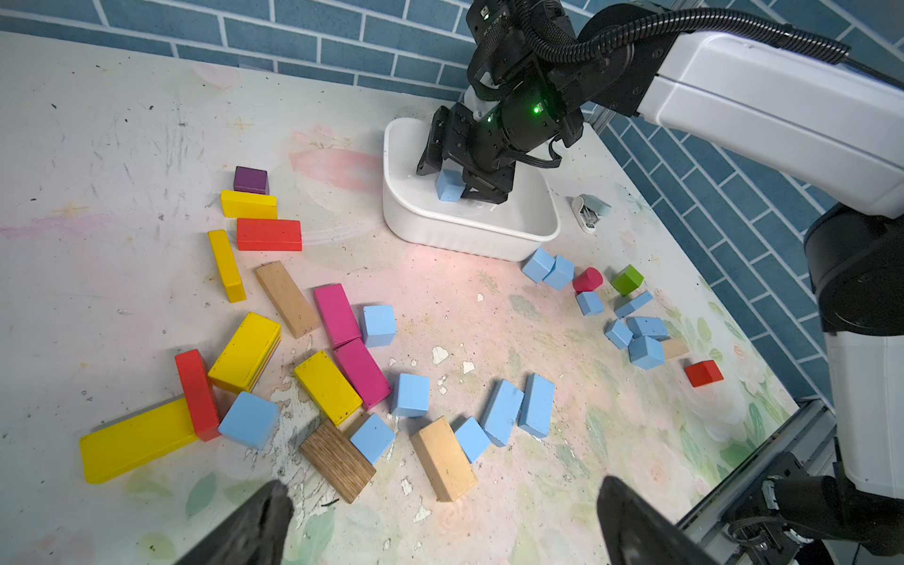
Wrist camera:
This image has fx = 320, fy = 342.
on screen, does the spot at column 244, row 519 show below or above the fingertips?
Below
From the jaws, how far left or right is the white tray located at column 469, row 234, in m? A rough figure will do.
Right by 0.03 m
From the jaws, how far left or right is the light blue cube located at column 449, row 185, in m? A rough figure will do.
Right by 0.01 m
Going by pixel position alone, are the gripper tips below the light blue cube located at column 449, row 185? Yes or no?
Yes
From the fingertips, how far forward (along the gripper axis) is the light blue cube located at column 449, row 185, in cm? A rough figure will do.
38 cm
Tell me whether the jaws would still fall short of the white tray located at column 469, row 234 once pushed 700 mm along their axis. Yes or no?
No
